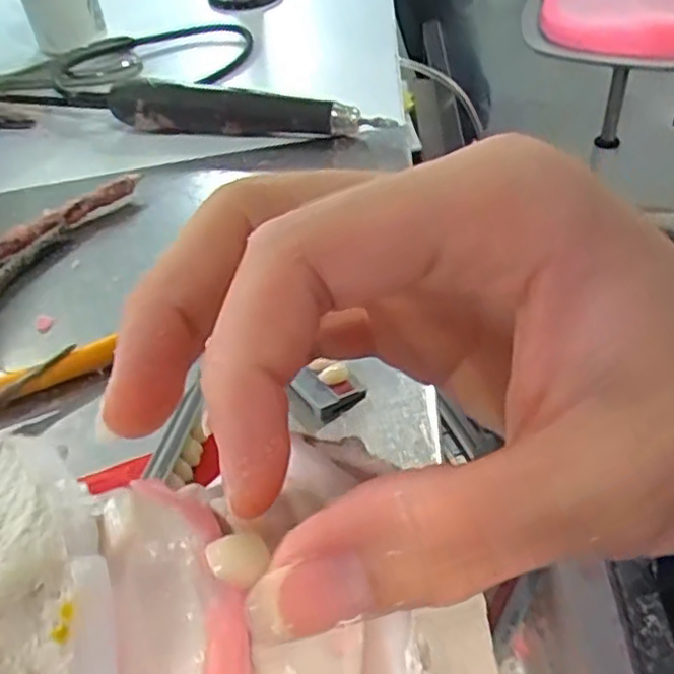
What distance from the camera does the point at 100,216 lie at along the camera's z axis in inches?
14.03

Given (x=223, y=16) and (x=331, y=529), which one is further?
(x=223, y=16)

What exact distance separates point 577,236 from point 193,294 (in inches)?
2.59

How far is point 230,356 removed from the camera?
4.21 inches

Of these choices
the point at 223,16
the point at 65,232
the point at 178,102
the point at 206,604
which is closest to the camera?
the point at 206,604

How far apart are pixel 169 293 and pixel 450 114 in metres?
0.569

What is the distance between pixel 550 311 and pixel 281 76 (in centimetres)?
55.7

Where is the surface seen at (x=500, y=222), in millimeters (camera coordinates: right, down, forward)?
(26, -18, 112)

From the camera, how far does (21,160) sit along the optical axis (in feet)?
1.389

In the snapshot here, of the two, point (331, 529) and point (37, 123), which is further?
point (37, 123)

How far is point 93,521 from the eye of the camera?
0.095 m

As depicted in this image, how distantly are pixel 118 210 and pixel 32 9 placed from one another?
0.985 feet

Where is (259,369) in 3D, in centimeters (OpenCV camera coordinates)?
(-1.2, 0.5, 10.7)

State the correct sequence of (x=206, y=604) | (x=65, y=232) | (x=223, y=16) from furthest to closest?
(x=223, y=16) → (x=65, y=232) → (x=206, y=604)

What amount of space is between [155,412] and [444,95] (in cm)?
59.0

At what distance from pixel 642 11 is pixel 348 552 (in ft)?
4.493

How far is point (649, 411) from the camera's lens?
0.373 ft

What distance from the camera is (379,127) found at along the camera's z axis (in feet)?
1.269

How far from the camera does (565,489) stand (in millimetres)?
106

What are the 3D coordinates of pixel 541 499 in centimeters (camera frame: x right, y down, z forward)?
(3.1, 2.4, 10.4)

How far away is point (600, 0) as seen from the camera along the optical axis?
1.226m

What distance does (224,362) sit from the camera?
0.107 meters

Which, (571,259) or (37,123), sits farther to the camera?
(37,123)
